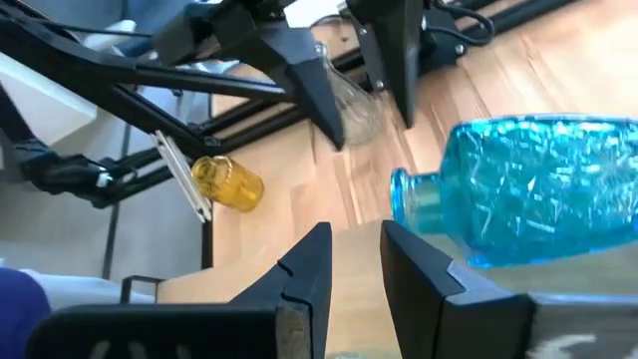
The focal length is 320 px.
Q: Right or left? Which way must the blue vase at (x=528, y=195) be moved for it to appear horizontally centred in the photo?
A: left
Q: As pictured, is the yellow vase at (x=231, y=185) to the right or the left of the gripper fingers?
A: left
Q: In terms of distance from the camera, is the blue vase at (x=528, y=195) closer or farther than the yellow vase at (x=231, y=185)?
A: closer
